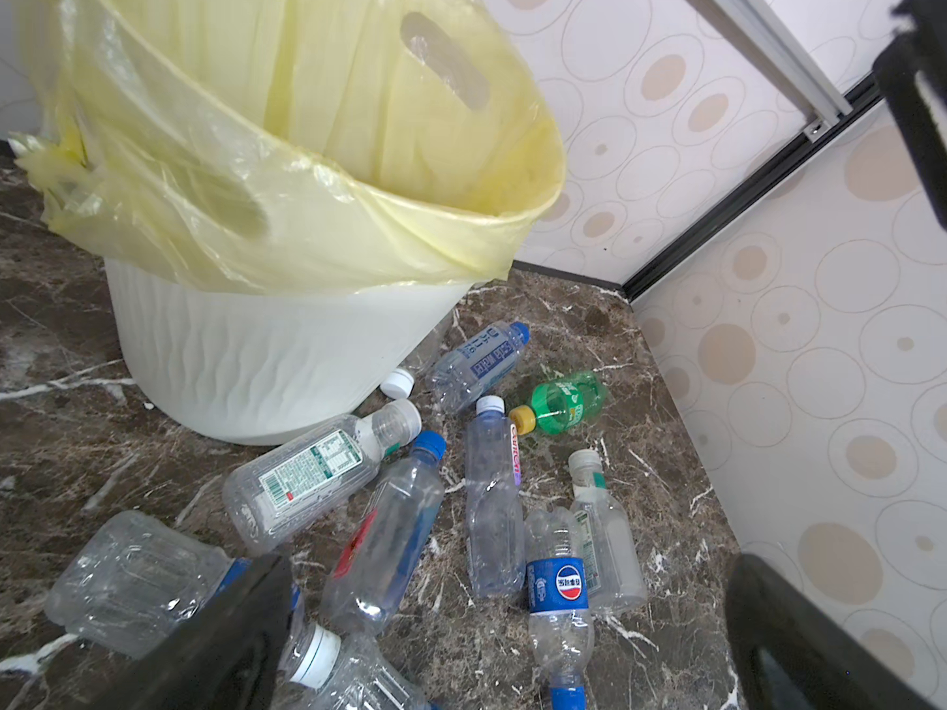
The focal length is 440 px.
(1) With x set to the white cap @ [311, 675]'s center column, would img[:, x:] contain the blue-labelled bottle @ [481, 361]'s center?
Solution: yes
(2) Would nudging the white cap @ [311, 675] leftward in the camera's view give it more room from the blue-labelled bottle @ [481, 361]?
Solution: yes
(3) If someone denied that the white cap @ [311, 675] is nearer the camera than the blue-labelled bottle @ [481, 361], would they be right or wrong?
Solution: wrong
